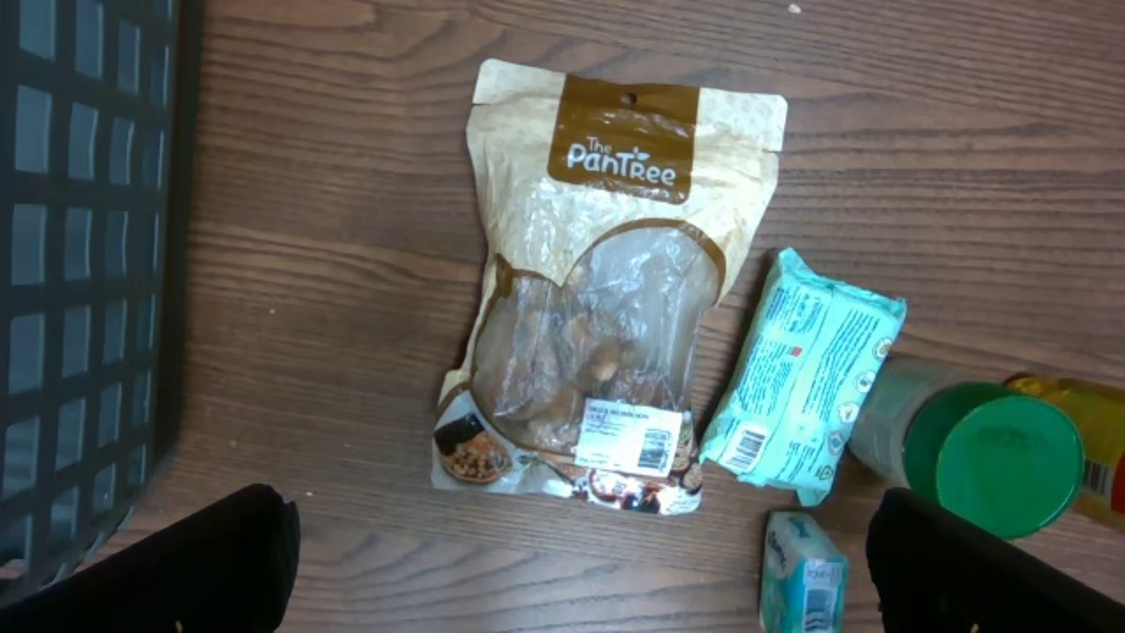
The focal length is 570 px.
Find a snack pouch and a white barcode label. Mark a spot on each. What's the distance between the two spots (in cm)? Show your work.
Snack pouch: pixel (626, 169), depth ~ 27.5 cm
White barcode label: pixel (630, 433), depth ~ 28.5 cm
Offset across the image ~ 12.9 cm
Depth offset = 28.5 - 27.5 = 1.0 cm
Total distance = sqrt(offset across the image**2 + depth offset**2) = sqrt(12.9**2 + 1.0**2) = 12.9 cm
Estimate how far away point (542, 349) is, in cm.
28.1
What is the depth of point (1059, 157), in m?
0.311
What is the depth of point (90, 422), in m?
0.222
